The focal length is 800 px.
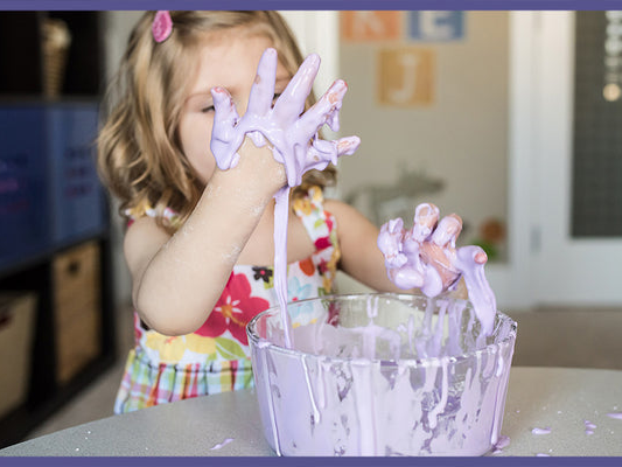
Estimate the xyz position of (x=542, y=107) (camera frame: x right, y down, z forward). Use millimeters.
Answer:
(974, -529, 3368)

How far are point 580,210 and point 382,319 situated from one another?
292 cm

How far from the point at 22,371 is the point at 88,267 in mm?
492

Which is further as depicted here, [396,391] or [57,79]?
[57,79]

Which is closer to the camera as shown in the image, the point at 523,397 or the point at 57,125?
the point at 523,397

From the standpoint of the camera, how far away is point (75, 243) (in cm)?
250

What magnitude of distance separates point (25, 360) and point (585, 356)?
1.83m

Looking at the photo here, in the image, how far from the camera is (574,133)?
11.2 ft

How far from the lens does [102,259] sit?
275 cm

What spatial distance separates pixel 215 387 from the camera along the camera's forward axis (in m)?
1.08

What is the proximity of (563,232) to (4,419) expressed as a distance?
2.42 m

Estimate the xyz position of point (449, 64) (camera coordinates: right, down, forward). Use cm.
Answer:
(61, -74, 351)

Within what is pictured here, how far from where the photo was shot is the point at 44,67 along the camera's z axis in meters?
2.27

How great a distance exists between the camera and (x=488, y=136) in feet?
11.5

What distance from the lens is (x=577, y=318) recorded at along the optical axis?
3286 mm

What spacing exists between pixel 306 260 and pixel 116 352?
1.80m

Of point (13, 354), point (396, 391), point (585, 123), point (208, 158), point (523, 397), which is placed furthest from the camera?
point (585, 123)

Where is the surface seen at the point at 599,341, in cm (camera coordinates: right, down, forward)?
(106, 40, 293)

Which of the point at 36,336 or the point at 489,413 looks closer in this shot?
the point at 489,413

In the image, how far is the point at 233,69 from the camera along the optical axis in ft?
3.32

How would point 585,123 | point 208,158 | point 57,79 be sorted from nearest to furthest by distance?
point 208,158, point 57,79, point 585,123

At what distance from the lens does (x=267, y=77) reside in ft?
2.01

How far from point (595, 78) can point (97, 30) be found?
2052 mm
